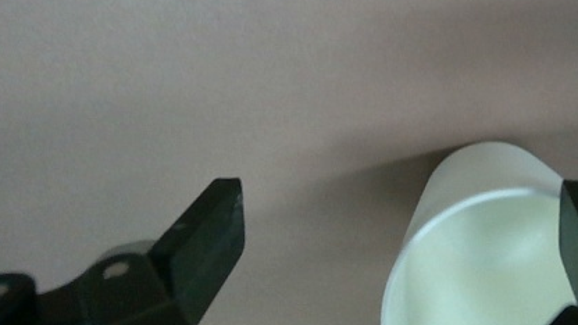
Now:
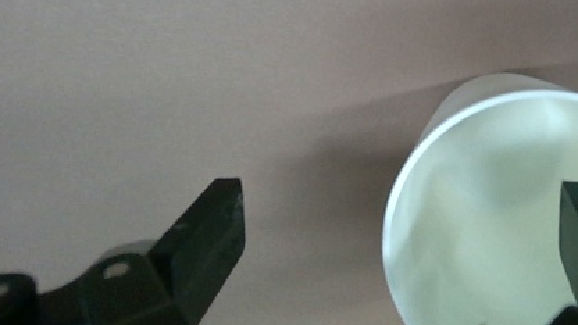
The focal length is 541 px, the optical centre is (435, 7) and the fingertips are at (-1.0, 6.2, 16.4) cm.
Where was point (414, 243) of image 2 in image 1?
[411, 315]
